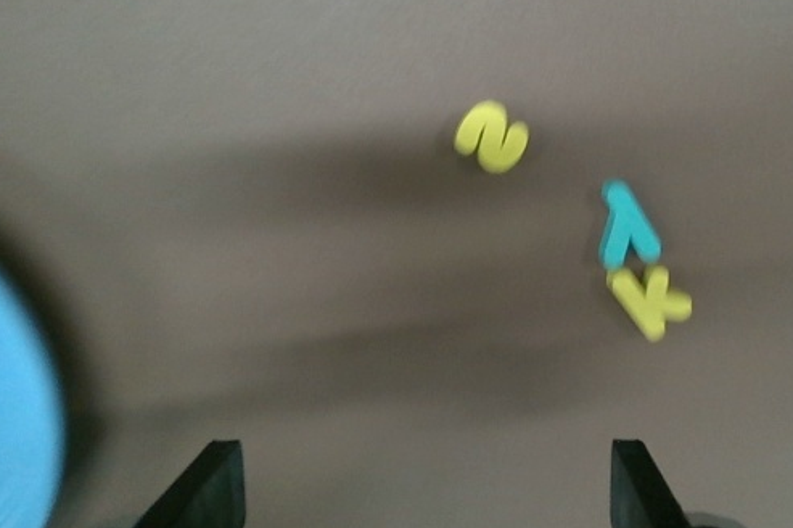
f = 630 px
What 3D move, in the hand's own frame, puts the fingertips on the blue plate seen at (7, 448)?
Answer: 15.1 cm left, 2.3 cm down, 5.0 cm forward
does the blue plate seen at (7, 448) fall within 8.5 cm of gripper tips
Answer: no
